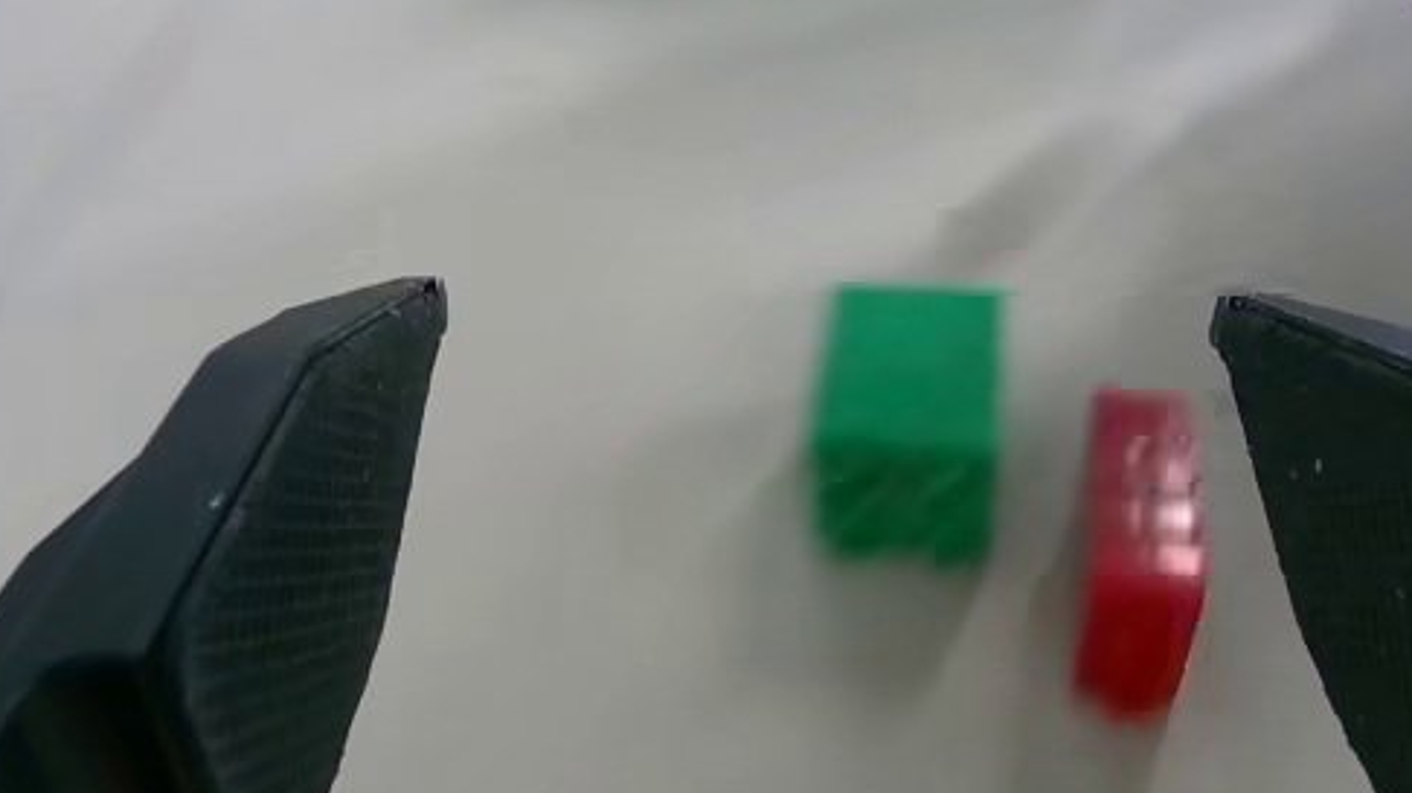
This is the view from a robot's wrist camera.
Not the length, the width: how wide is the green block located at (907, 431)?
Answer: Looks like 3.1 centimetres.
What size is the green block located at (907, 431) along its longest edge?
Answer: I'd say 5.0 centimetres.
